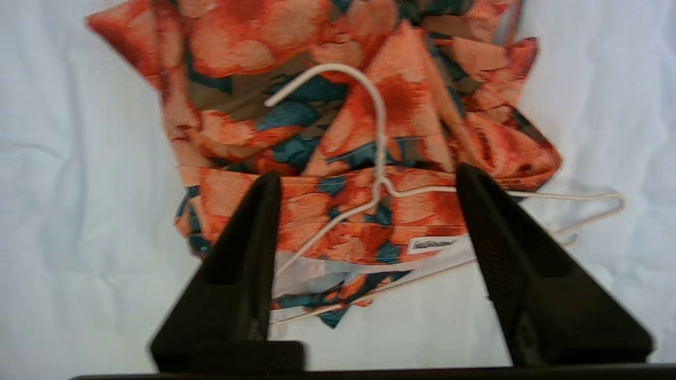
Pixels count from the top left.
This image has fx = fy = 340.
range to the white neck label at <433, 245>: 29 centimeters.
depth separation the hook at <331, 67> to point <124, 18>: 4 centimeters.
viewer distance to point <391, 81>: 23 centimeters.
